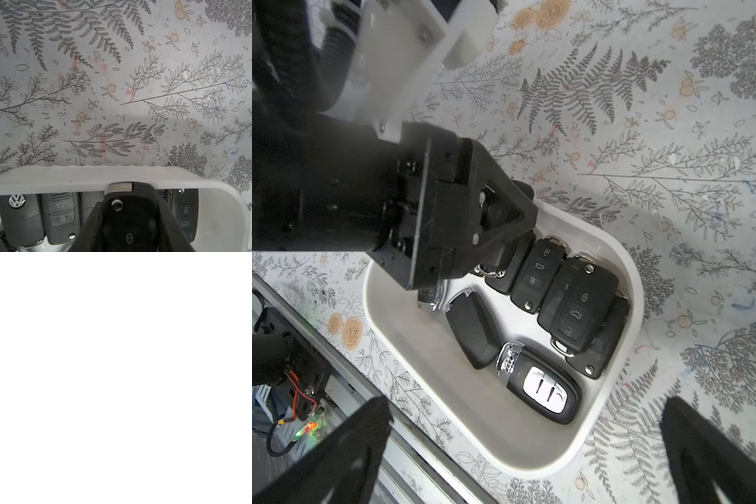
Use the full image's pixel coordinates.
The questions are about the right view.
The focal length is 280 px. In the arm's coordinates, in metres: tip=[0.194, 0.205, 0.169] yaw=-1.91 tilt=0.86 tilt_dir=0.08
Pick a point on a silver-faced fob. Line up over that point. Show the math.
Silver-faced fob: at (539, 387)
Spot straight below the gripper: (603, 375)
Gap right in the picture ≈ -0.054 m
Gap up in the picture ≈ -0.010 m
Picture right, in the arm's axes = (cos(yaw), sin(yaw)) = (cos(-1.91), sin(-1.91)) = (-0.333, -0.943)
Picture up, in the arm's axes = (-sin(yaw), cos(yaw)) = (0.943, -0.333)
Move = gap right × picture right + gap up × picture up = -0.054 × (-0.333, -0.943) + (-0.010) × (0.943, -0.333) = (0.009, 0.054) m
Target = tip + move = (0.194, 0.205) + (0.009, 0.054) = (0.203, 0.259) m
Distance to move = √(0.009² + 0.054²) = 0.055 m
Already lined up (within 0.02 m)? 0.055 ≥ 0.02, so no
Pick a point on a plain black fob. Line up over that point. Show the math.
Plain black fob: at (475, 331)
Spot straight below the gripper: (603, 375)
Gap right in the picture ≈ -0.117 m
Gap up in the picture ≈ 0.032 m
Picture right, in the arm's axes = (cos(yaw), sin(yaw)) = (cos(-1.91), sin(-1.91)) = (-0.333, -0.943)
Picture up, in the arm's axes = (-sin(yaw), cos(yaw)) = (0.943, -0.333)
Move = gap right × picture right + gap up × picture up = -0.117 × (-0.333, -0.943) + 0.032 × (0.943, -0.333) = (0.069, 0.100) m
Target = tip + move = (0.194, 0.205) + (0.069, 0.100) = (0.263, 0.305) m
Distance to move = √(0.069² + 0.100²) = 0.121 m
Already lined up (within 0.02 m)? 0.121 ≥ 0.02, so no
